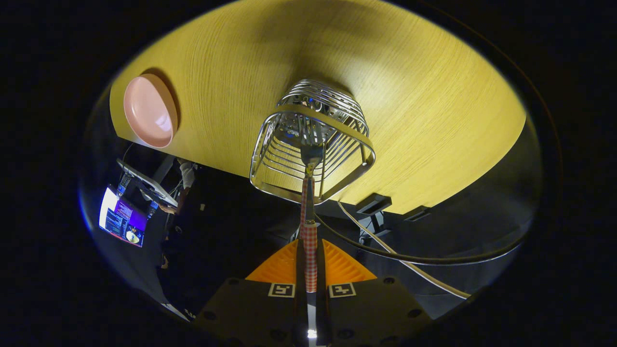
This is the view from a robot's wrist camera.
If I'm looking through this camera, how far away is the yellow wooden table at pixel (409,96)? [mm] No need to be exact. Digits only.
=> 125
What's the camera depth reading for the red-and-white checked handle at pixel (308,231)? [mm] No need to be exact. Digits only.
=> 125
Determine whether the spot at (234,135) is positioned at a distance of less than 430 mm from the camera.
=> yes
